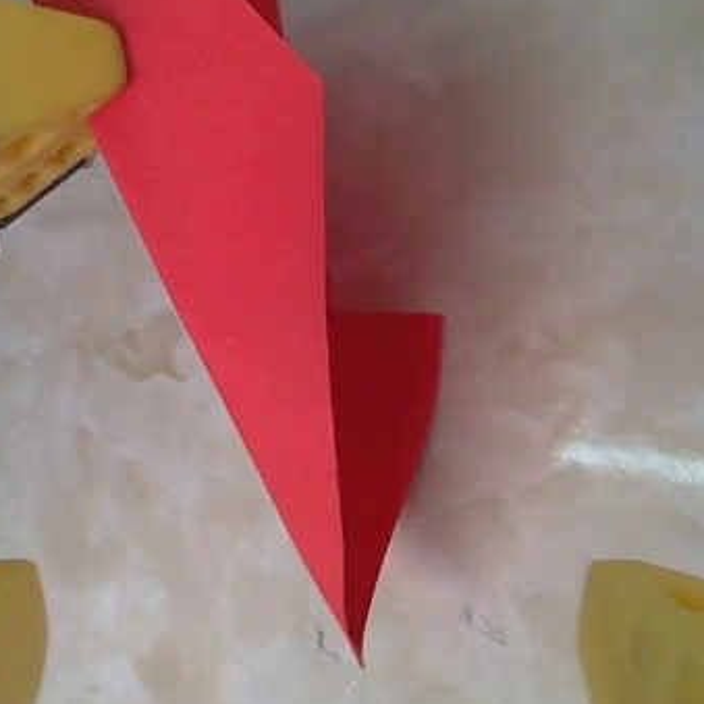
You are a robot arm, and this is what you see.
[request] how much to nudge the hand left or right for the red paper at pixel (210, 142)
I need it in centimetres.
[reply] left 2.0 centimetres
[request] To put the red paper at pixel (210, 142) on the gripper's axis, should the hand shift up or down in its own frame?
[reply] up
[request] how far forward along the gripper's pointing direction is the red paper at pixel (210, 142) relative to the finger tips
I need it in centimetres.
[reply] about 9.3 centimetres
